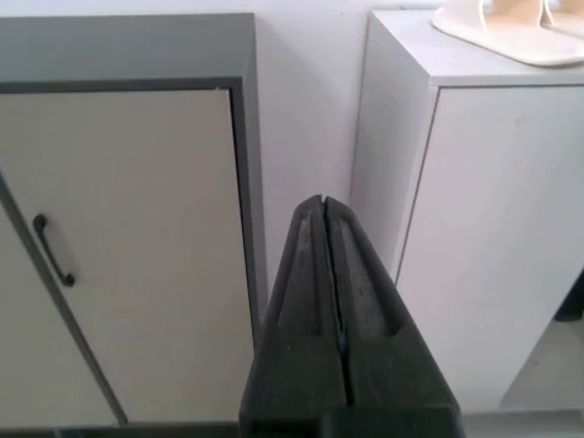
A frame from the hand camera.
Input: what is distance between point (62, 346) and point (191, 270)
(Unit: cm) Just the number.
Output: 22.3
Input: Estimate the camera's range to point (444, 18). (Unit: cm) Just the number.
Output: 48.0
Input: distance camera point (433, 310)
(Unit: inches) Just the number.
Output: 20.3
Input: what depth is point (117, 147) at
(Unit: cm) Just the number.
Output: 36.0
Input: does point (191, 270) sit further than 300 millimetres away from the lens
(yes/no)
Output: Yes.
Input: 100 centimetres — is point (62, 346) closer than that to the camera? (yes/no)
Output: Yes.
